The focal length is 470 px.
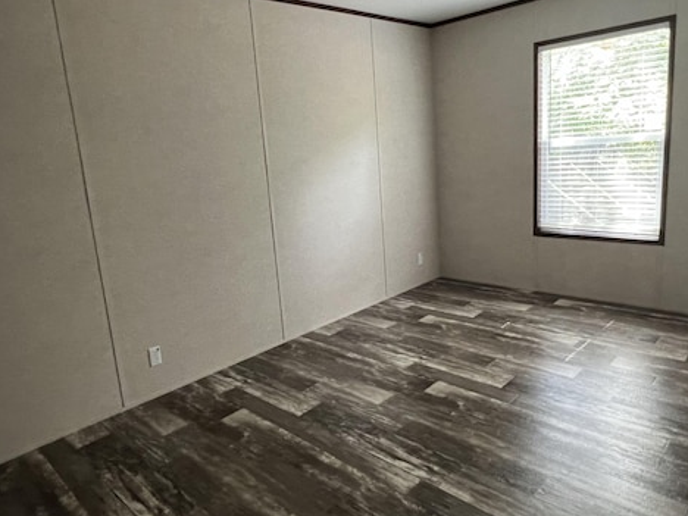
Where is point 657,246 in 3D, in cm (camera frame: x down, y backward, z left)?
(-10, -396, -256)

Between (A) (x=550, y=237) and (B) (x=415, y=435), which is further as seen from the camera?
(A) (x=550, y=237)

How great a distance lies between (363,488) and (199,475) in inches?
32.5

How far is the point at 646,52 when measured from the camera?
3746mm

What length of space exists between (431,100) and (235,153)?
2.60 meters

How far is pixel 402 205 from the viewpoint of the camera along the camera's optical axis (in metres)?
4.91

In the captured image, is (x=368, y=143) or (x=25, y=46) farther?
(x=368, y=143)

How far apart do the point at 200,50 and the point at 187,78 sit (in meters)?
0.22

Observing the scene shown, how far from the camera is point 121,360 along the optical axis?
2.94 metres

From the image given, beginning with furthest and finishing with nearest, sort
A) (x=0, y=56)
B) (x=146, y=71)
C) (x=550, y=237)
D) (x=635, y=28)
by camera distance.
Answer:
(x=550, y=237), (x=635, y=28), (x=146, y=71), (x=0, y=56)

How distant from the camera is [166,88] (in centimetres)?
297

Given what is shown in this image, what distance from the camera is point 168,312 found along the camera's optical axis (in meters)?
3.13

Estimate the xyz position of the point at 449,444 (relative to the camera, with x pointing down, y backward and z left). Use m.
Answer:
(0.95, -2.46, -0.53)

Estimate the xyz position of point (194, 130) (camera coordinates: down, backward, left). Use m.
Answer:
(-0.87, -3.13, 1.01)

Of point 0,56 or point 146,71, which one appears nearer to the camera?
point 0,56

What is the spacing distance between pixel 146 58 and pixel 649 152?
12.6 feet

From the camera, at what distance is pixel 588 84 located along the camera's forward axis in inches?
160

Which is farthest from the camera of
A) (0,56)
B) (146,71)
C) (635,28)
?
(635,28)

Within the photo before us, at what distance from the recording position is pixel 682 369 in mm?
3068

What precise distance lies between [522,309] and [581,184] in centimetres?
124

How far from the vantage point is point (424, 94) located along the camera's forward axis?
16.4 ft

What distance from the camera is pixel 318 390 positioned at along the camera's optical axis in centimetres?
311

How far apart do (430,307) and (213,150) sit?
246 cm
